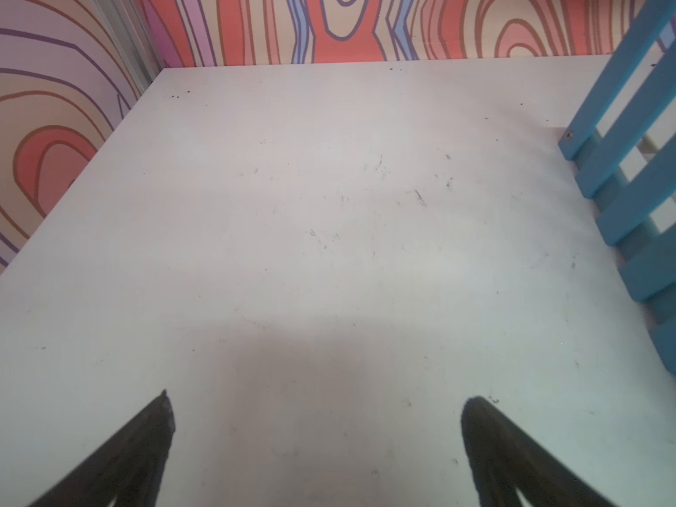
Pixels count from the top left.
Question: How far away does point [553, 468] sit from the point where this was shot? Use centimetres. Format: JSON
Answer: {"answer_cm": 6.8}

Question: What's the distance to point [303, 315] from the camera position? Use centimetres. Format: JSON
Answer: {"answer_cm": 18.1}

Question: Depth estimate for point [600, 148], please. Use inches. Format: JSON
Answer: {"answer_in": 8.5}

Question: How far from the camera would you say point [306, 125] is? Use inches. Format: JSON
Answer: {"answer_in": 11.3}

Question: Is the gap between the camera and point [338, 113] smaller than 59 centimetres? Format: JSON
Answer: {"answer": true}

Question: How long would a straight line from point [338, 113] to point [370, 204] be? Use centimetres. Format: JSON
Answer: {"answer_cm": 12.1}

